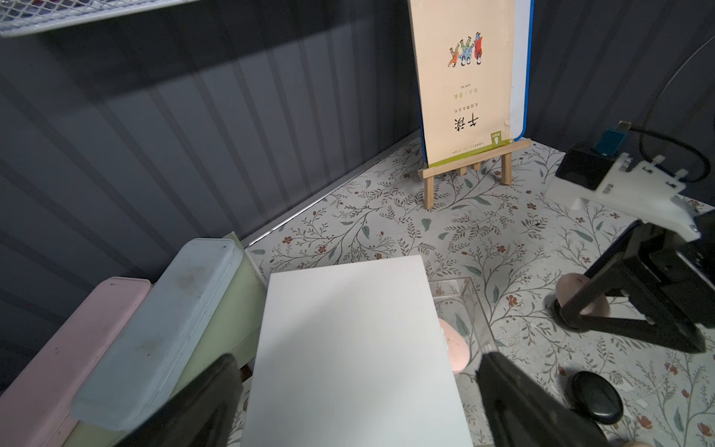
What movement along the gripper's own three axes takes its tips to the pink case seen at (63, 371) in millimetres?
left 305, then down 158, then forward 105
